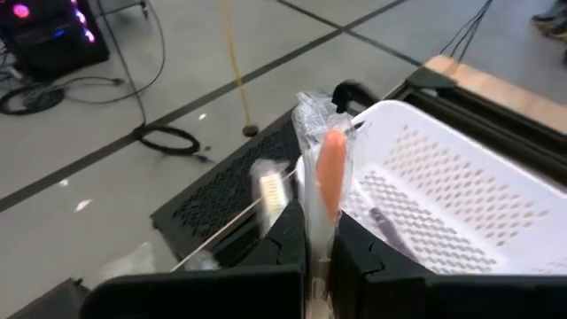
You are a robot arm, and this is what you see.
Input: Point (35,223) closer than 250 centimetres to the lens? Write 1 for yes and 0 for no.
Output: 1
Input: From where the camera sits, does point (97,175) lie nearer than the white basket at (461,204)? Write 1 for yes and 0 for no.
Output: 0
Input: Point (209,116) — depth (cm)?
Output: 162.6 centimetres.
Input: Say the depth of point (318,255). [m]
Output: 0.081 metres.
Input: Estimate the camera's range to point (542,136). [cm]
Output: 36.7 centimetres.
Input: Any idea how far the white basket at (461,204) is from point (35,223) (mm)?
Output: 1487 millimetres.
